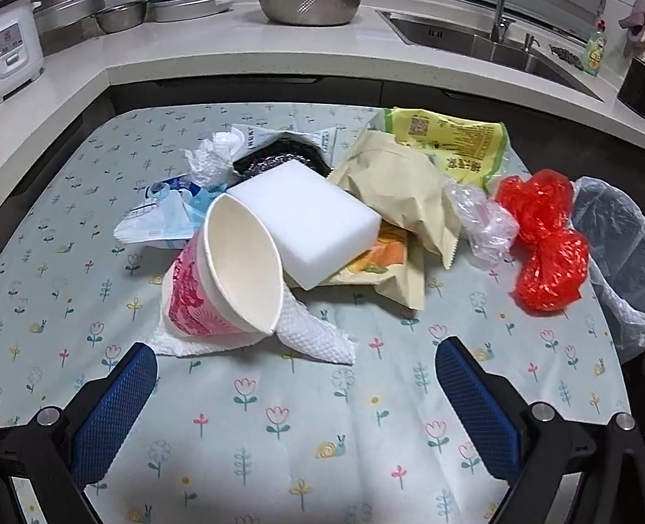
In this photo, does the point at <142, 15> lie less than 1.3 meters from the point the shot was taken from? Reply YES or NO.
YES
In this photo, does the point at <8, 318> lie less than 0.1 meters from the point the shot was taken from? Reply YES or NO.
NO
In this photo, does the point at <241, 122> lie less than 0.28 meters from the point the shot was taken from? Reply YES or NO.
NO
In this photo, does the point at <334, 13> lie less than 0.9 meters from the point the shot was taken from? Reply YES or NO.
YES
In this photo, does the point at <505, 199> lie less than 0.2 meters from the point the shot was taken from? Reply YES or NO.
NO
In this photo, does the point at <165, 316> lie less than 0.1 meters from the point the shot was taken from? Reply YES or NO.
NO
